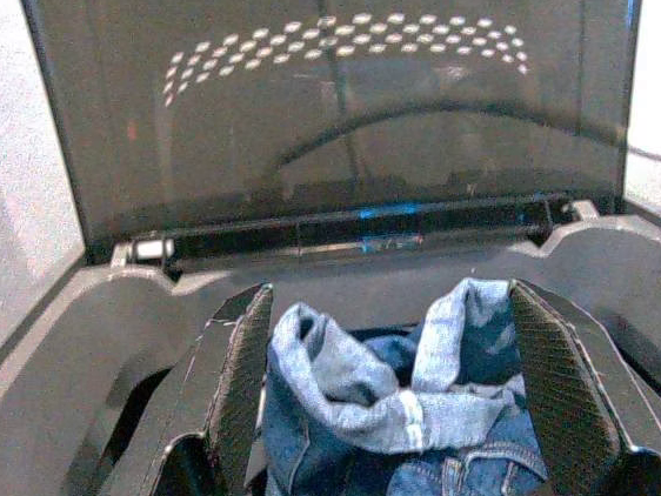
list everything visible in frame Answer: Blue denim fabric, two dark gripper fingers, a grey plastic housing, a dark glossy panel with reflected light spots, and pale wall on both sides.
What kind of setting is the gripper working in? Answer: It's at a grey molded plastic machine or bin with a dark glossy lid standing open, next to pale walls.
How far into the scene is the folded denim near x=408, y=429, counting from the camera? (Unit: cm) Return JSON. Answer: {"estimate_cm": 31.6}
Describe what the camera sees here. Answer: Two dark textured gripper fingers are on either side of a bunched piece of blue denim, with a grey plastic housing and a dark, glossy upright panel behind it.
